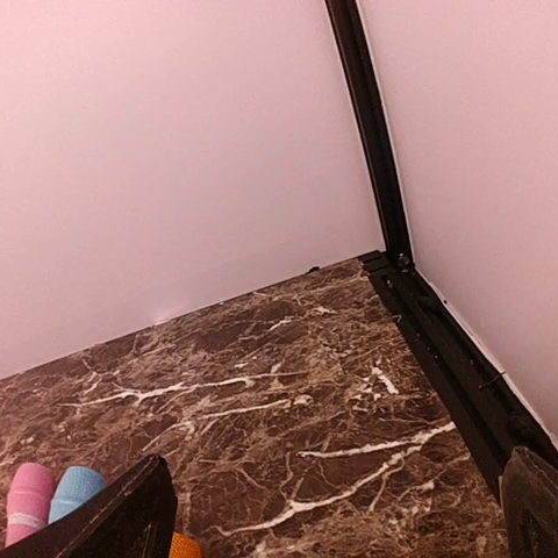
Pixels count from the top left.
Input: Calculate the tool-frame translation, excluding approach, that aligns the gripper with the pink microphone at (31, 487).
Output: 0.265 m to the left and 0.178 m down
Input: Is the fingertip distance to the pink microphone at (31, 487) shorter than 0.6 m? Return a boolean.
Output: true
